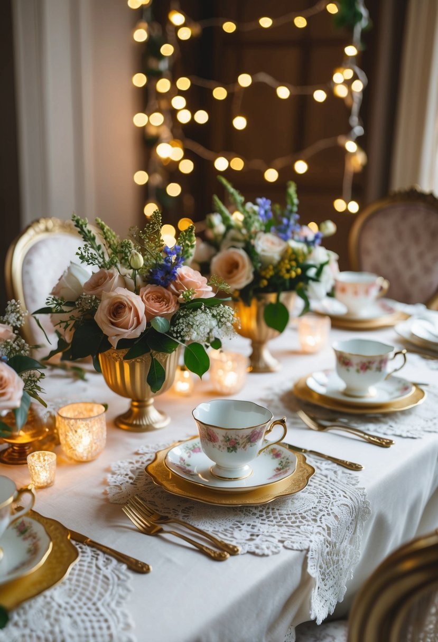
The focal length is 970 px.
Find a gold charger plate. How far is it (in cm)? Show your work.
Location: (223, 495)
Endpoints: (152, 479), (304, 487)
Size in the image = √((304 - 152)² + (487 - 479)²) = 152 px
True size ≈ 18.5 cm
Distance = focal length · true size / size in the image = 970 · 18.5 / 152 = 118.1 cm
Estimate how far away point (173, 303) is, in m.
1.295
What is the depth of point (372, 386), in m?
1.534
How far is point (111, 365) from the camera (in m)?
1.350
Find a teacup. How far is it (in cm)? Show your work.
Location: (234, 434)
Endpoints: (214, 475), (251, 401)
Size in the image = √((251 - 214)² + (475 - 401)²) = 83 px
True size ≈ 10.2 cm
Distance = focal length · true size / size in the image = 970 · 10.2 / 83 = 119.2 cm
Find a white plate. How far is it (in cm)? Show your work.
Location: (202, 465)
Endpoints: (164, 463), (294, 469)
Size in the image = √((294 - 164)² + (469 - 463)²) = 130 px
True size ≈ 16.4 cm
Distance = focal length · true size / size in the image = 970 · 16.4 / 130 = 122.4 cm
